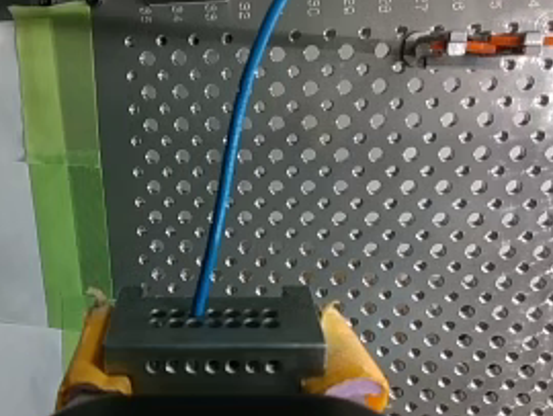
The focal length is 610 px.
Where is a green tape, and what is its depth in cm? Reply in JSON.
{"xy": [54, 29], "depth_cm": 38.4}
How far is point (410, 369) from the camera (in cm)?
41.1
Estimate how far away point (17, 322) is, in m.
0.449
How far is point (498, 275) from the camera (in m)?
0.385
